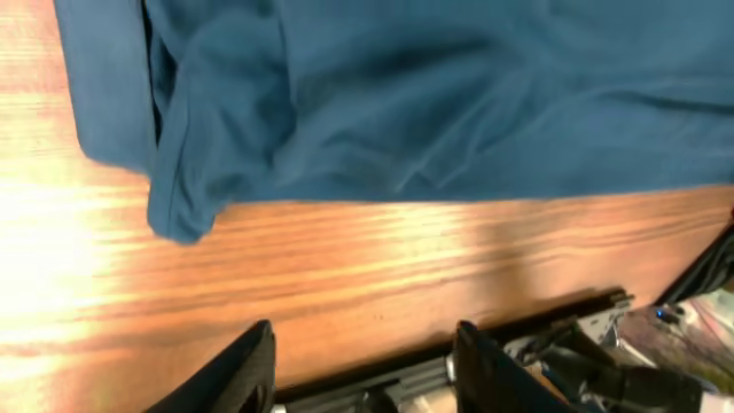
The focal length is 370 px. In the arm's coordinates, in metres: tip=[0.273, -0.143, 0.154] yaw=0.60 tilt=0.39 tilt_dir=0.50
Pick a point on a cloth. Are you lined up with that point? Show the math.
Cloth: at (260, 99)
Where the gripper would land: (269, 149)
Error right in the image: about -0.001 m
Error up in the image: about 0.029 m
Image right, in the arm's axes = (cos(yaw), sin(yaw)) = (cos(0.60), sin(0.60)) = (0.825, 0.565)
Image up, in the arm's axes = (-sin(yaw), cos(yaw)) = (-0.565, 0.825)
Move = error right * image right + error up * image up = -0.001 * (0.825, 0.565) + 0.029 * (-0.565, 0.825) = (-0.017, 0.023) m
Target = tip + move = (0.273, -0.143) + (-0.017, 0.023) = (0.256, -0.120) m
Distance to move = sqrt((-0.017)^2 + 0.023^2) = 0.029 m
Lined up (within 0.02 m)? 0.029 >= 0.02, so no
